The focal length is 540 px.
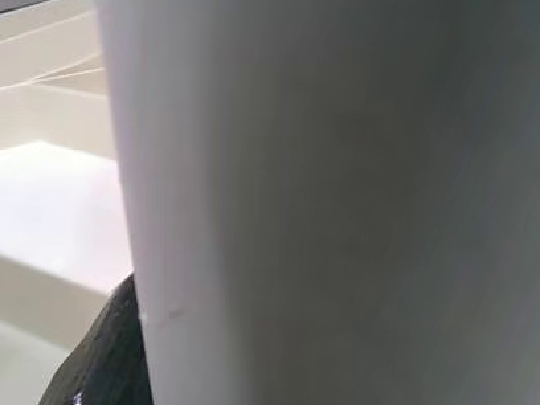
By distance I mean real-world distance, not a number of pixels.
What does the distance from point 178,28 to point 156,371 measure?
3.6 centimetres

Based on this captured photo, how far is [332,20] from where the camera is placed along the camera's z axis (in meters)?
0.044

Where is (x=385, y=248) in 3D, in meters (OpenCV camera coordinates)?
(0.011, 0.004, 0.052)

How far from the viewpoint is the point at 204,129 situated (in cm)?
5.0

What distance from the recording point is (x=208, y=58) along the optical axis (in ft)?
0.153

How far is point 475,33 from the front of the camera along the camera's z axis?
0.044m

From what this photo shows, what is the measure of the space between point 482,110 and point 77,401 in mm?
51

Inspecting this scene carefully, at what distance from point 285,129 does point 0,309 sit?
0.539ft

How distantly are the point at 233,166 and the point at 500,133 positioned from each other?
2.4 centimetres

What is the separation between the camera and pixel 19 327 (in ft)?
0.576

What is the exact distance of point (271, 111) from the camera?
0.155 ft

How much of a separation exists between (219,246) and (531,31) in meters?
0.034

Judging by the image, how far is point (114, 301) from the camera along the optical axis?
72 millimetres

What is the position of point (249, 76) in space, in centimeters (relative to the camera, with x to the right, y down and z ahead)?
(-0.2, -1.1, 4.6)

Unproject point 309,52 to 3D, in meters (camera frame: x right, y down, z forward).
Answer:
(0.003, -0.012, 0.045)

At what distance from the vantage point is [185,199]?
0.053 meters

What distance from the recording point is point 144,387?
2.33 inches
